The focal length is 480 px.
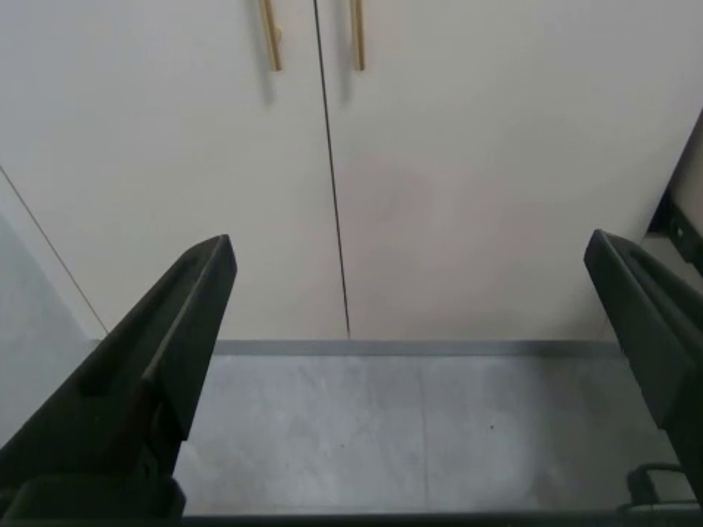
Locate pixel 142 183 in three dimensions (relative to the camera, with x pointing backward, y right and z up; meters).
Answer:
(-0.604, -0.256, 0.098)

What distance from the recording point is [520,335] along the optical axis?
2.611ft

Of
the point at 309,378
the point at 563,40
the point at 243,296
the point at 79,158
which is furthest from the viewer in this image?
the point at 309,378

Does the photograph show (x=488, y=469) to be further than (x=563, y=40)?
Yes

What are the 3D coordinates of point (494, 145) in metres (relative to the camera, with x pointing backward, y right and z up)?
(-0.551, 0.167, 0.137)

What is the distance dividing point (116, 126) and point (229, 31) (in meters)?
0.18

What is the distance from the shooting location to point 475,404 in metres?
0.83

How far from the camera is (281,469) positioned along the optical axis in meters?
0.77

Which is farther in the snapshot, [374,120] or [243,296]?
[243,296]

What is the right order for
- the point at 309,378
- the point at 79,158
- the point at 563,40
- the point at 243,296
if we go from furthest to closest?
the point at 309,378 > the point at 243,296 > the point at 79,158 > the point at 563,40

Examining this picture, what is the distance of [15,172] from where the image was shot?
0.60 meters

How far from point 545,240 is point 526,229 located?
0.04 m

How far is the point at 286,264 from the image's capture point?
0.69 m

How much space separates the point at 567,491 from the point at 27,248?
865mm

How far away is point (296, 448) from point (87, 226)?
466 mm

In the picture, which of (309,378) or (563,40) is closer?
(563,40)

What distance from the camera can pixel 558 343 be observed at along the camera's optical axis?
0.88 meters

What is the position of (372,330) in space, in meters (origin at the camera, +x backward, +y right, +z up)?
(-0.798, 0.037, -0.112)

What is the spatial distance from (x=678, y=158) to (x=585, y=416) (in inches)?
18.27

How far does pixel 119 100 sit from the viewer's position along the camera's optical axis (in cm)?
53.0

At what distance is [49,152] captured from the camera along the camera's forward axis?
57.6 centimetres

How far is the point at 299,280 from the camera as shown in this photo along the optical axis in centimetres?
71.9

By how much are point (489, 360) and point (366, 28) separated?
25.54 inches
